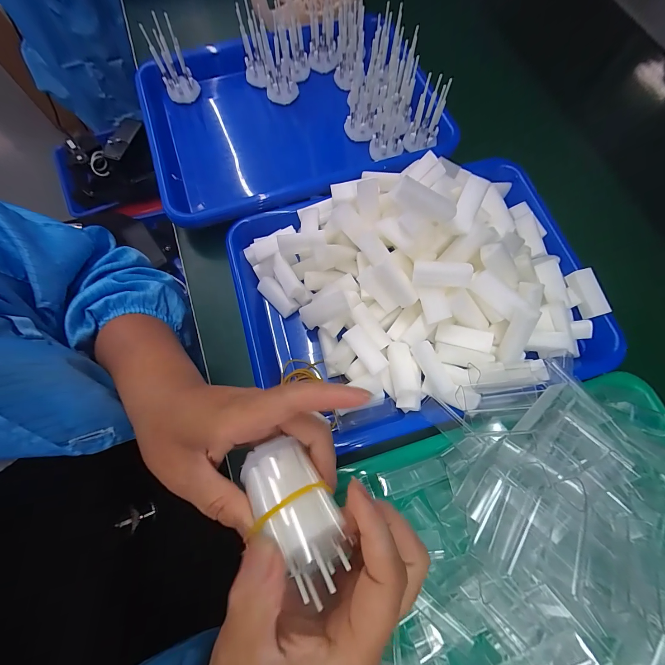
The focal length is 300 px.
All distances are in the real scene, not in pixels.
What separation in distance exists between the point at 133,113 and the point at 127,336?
37.71 inches

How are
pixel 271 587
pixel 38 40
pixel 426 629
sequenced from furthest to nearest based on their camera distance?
pixel 38 40 > pixel 426 629 > pixel 271 587

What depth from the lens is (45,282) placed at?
22.5 cm

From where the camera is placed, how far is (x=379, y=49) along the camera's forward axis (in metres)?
0.352

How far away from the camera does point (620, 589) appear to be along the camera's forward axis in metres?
0.195

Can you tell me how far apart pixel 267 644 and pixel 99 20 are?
1.106 m

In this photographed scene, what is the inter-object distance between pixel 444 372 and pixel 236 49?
456 mm

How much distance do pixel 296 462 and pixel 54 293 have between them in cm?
22.6

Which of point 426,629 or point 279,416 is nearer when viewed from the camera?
point 279,416

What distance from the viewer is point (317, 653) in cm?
12.7

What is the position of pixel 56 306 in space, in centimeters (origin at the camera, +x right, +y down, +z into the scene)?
(-21.1, -2.0, 23.3)

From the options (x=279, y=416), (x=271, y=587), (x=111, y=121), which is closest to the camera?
(x=271, y=587)

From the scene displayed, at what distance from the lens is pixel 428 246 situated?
260mm

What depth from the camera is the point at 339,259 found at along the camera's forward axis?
30.1 centimetres

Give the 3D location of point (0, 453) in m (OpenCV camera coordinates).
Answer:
(-0.157, 0.057, 0.144)

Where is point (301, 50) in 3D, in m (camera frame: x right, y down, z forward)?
(-0.038, -0.348, 0.376)

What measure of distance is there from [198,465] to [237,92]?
0.459 metres

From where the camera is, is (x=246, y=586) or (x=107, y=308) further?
(x=107, y=308)

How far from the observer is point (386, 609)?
0.126 meters

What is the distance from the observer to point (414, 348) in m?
0.263

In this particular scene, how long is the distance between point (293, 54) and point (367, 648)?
21.40 inches

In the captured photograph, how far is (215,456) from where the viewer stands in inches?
6.71

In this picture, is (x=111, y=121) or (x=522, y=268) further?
(x=111, y=121)
